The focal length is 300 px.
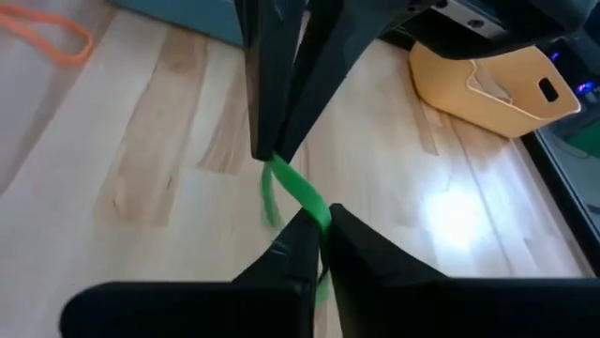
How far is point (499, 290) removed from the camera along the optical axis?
3.5 centimetres

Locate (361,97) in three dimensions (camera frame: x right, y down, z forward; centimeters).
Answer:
(7.2, -7.9, 35.0)

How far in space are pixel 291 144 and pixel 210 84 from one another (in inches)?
7.94

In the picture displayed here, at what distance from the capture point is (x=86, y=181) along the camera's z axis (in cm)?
18.8

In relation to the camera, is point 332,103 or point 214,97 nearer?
point 214,97

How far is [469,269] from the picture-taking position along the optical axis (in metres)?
0.270

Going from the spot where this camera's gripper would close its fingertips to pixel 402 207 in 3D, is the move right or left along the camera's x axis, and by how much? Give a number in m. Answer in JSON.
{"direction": "right", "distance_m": 0.085}

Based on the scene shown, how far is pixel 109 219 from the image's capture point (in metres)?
0.182

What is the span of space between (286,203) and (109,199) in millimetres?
119

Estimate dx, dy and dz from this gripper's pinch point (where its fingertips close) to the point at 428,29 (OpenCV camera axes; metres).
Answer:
(0.053, -0.085, 0.039)

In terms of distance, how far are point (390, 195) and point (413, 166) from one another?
0.188ft

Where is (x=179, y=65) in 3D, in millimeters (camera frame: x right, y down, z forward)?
(-106, -90, 271)

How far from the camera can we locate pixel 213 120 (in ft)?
0.828

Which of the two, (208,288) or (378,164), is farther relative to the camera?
(378,164)

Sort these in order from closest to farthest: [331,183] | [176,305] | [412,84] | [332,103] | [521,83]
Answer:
[176,305] → [331,183] → [332,103] → [412,84] → [521,83]

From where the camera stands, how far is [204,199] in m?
0.212

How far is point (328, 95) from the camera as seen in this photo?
9.7cm

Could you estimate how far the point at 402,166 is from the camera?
1.021ft

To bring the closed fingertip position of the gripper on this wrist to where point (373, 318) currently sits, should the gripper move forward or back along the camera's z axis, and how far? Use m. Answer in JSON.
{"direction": "back", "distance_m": 0.046}

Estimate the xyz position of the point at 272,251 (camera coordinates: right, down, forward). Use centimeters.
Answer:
(-0.6, 2.0, 7.0)

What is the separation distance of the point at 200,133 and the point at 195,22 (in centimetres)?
12.2

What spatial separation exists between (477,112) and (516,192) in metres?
0.109

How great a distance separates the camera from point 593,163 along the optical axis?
2.551 m

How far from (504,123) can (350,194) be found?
0.277 m

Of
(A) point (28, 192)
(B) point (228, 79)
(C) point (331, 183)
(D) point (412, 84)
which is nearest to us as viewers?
(A) point (28, 192)

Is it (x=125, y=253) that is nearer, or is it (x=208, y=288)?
(x=208, y=288)

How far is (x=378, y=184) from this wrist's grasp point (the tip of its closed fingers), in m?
0.187
